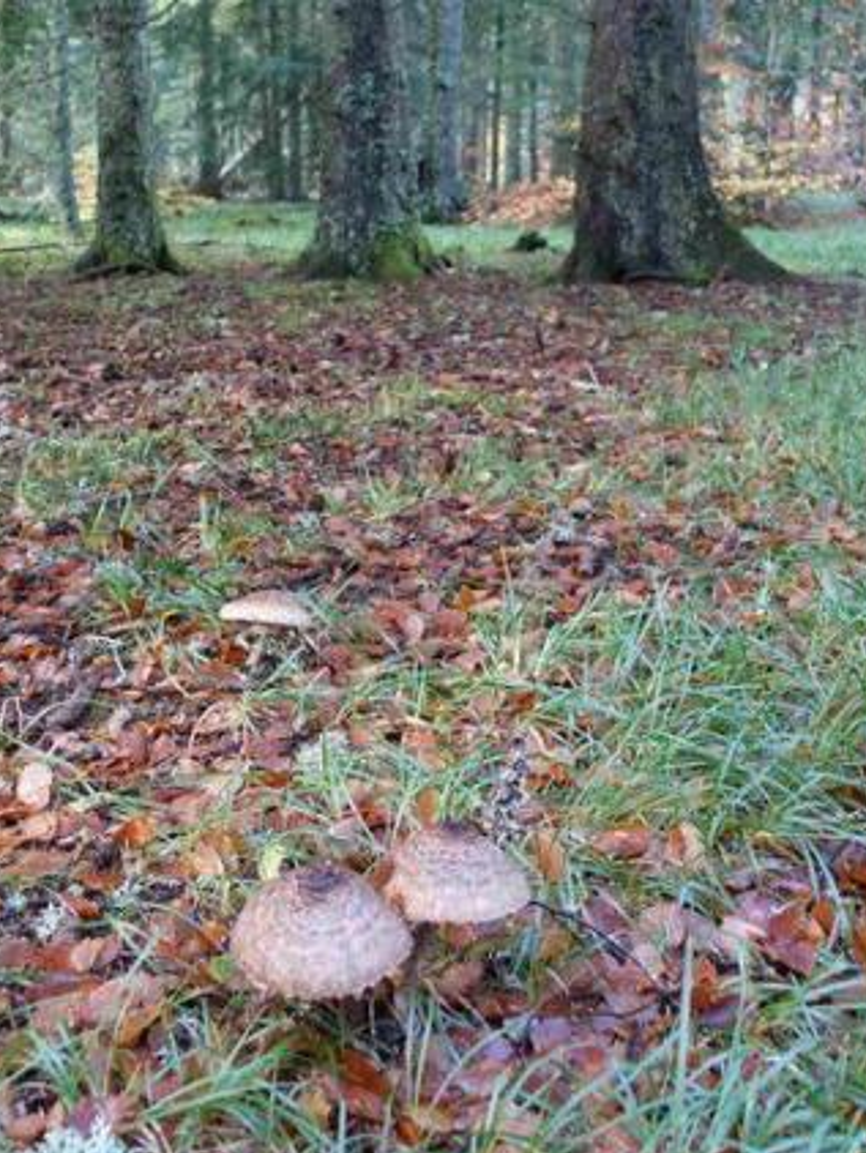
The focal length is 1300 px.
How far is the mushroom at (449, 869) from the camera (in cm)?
175.2
